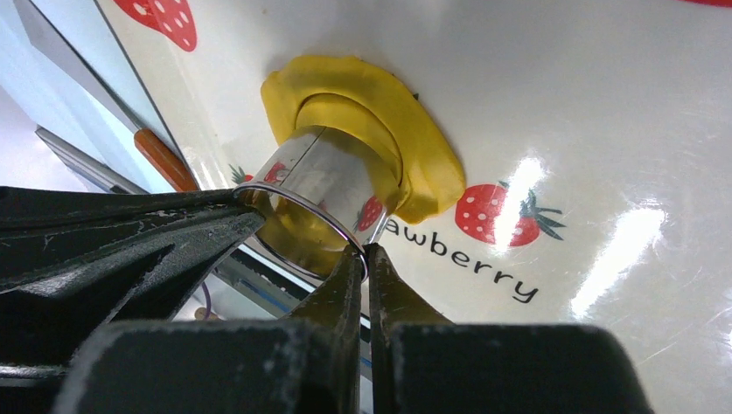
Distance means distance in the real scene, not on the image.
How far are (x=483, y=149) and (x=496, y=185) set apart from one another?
1.6cm

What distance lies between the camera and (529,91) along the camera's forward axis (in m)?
0.105

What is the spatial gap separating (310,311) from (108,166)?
54.1 cm

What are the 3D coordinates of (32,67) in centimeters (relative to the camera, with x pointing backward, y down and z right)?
(-37.6, -14.0, -33.4)

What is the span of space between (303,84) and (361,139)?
0.032 metres

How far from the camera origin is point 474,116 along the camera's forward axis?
12.1 cm

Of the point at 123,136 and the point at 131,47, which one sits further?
the point at 123,136

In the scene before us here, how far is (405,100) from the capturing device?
128mm

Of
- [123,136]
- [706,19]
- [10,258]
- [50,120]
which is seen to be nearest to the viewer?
[706,19]

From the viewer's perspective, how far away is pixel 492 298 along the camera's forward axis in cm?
18.6

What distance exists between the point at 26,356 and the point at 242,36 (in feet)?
0.442

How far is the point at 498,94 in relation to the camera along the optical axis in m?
0.111

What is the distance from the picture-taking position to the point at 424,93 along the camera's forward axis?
0.125 m

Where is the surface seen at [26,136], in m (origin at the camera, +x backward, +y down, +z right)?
(-0.606, -0.114, -0.550)

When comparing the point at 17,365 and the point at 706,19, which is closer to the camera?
the point at 706,19

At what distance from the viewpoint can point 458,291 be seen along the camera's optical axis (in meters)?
0.200

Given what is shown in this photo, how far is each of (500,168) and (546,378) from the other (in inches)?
4.18

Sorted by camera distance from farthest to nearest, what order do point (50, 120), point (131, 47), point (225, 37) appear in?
point (50, 120) > point (131, 47) > point (225, 37)

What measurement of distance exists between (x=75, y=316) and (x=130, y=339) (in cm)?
12.5

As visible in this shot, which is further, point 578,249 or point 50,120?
point 50,120

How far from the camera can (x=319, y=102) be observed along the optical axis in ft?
0.492

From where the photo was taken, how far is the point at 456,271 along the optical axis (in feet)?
0.614

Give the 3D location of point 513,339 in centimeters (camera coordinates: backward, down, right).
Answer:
(-3.3, 1.2, 1.3)
